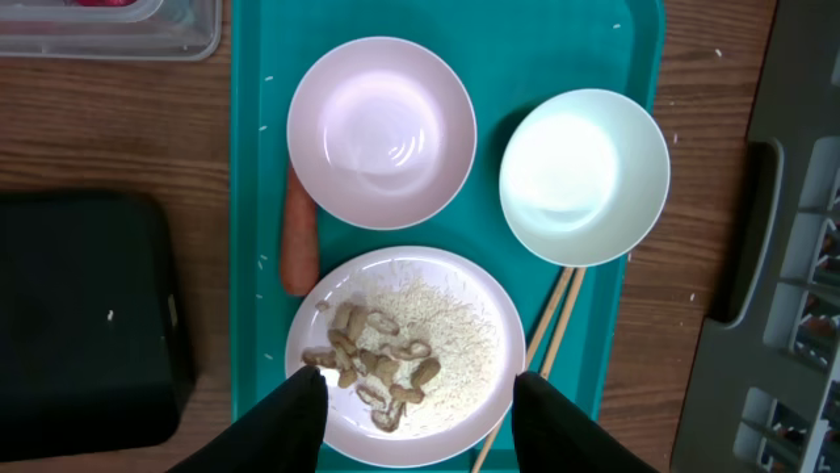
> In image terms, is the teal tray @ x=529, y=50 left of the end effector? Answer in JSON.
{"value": false}
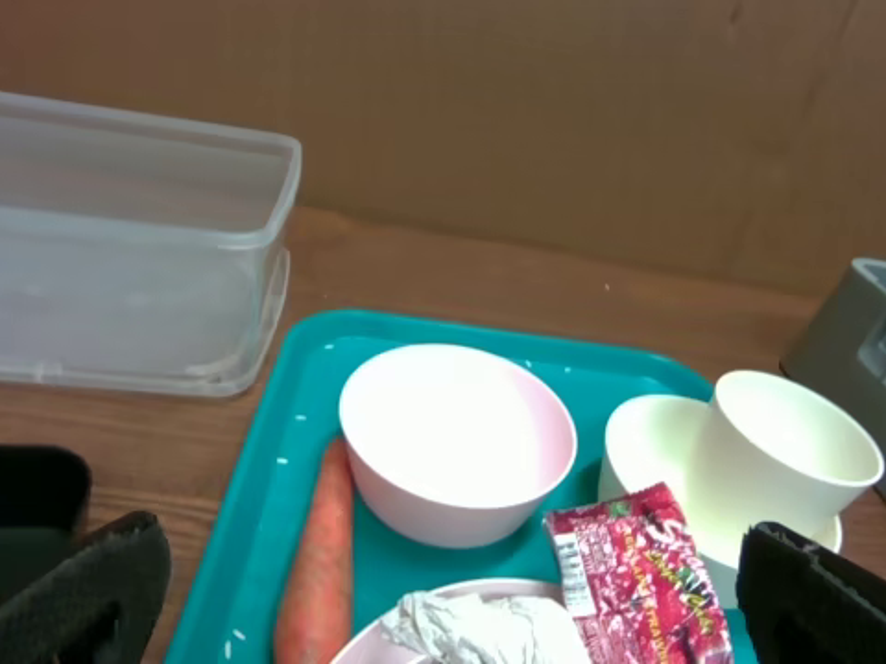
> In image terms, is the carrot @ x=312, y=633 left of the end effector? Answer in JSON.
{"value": true}
